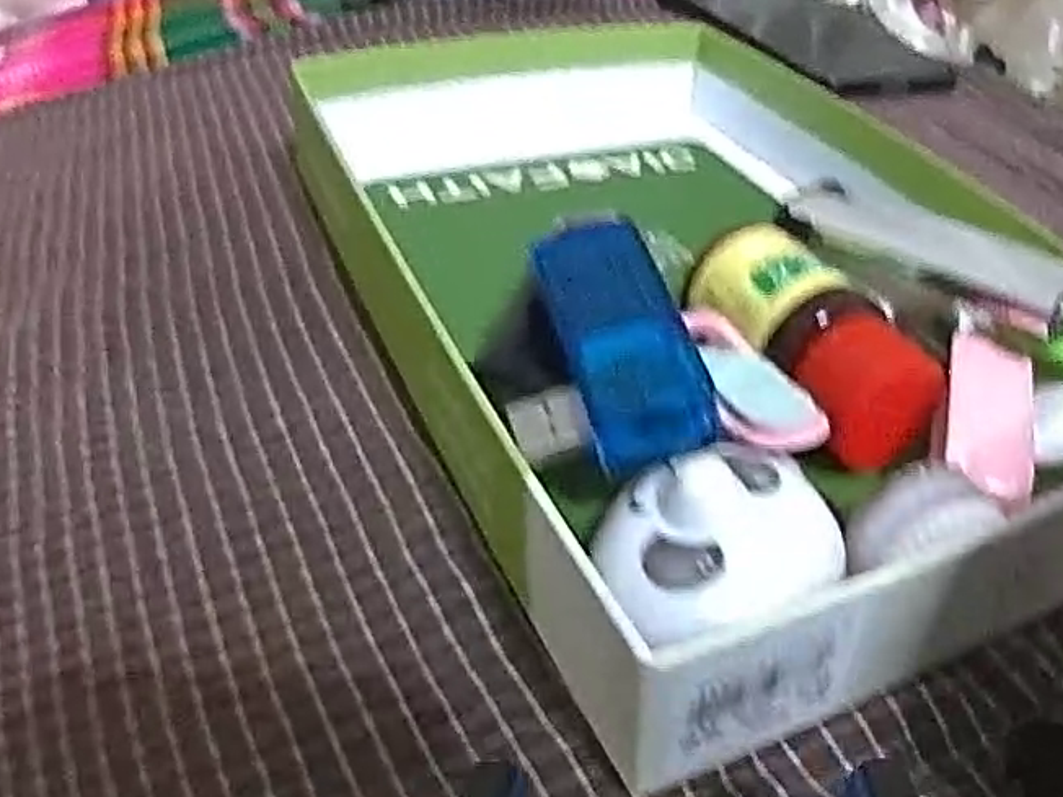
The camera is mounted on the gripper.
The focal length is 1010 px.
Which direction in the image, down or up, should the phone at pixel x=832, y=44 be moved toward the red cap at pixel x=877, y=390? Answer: down
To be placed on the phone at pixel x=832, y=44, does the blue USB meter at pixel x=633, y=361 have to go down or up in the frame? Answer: up
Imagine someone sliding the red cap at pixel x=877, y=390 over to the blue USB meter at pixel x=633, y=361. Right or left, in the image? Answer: left
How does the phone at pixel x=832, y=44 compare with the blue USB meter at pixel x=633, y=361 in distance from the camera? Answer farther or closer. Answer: farther
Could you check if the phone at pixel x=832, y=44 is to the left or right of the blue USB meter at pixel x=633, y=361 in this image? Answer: right
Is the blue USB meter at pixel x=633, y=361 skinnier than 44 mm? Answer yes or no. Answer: yes
